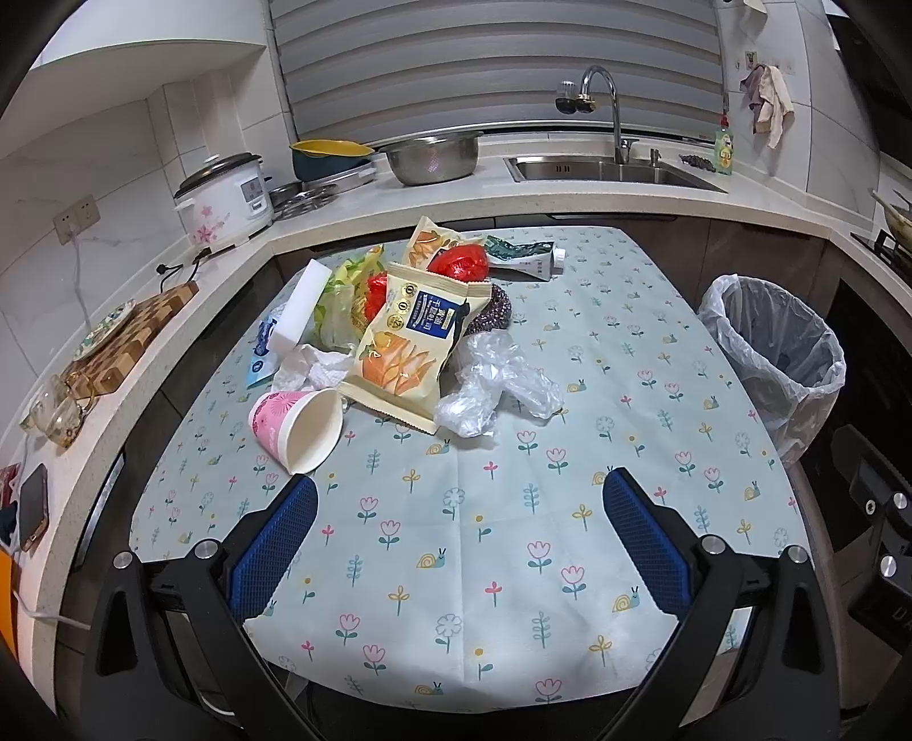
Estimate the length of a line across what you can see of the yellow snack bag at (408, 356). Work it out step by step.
True size ≈ 14.2 cm
Endpoints: (385, 414), (441, 276)
Apparent size = √((441 - 385)² + (414 - 276)²) = 149 px
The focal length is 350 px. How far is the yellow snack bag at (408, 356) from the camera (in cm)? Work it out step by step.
Distance from the camera = focal length × true size / apparent size = 350 × 14.2 / 149 = 33.4 cm
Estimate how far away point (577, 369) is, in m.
0.33
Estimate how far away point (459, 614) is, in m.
0.18
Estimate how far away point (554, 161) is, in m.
0.96
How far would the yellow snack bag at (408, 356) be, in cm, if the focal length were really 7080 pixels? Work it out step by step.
Distance from the camera = focal length × true size / apparent size = 7080 × 14.2 / 149 = 674.7 cm
